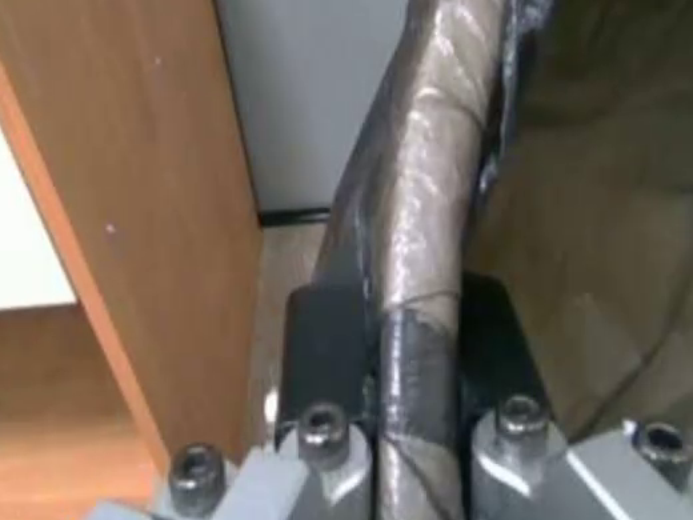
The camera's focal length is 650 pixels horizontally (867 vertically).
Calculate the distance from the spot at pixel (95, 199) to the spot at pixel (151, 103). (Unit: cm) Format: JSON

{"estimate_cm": 10.3}

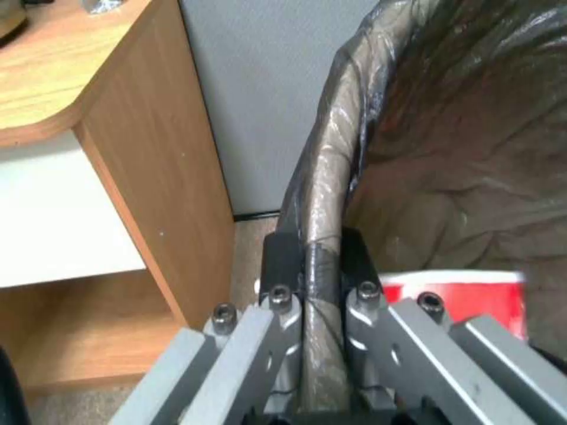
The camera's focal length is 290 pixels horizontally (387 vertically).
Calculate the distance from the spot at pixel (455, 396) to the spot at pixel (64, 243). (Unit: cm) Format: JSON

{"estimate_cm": 39.1}

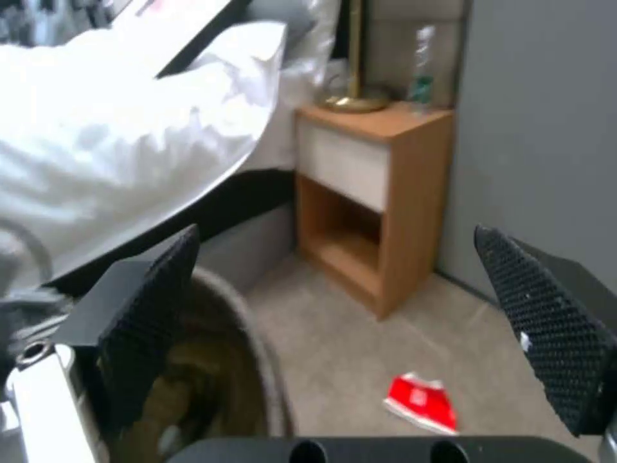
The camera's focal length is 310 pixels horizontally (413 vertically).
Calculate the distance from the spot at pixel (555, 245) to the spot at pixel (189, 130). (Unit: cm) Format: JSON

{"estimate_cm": 98.4}

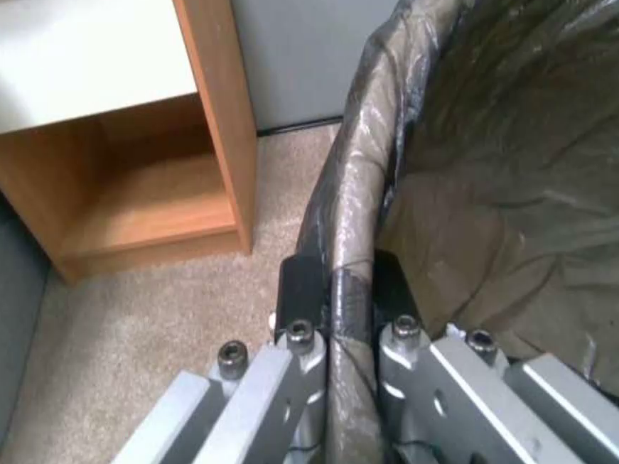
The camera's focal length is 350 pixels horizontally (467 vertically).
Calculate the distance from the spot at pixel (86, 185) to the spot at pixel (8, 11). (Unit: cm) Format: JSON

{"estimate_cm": 42.8}

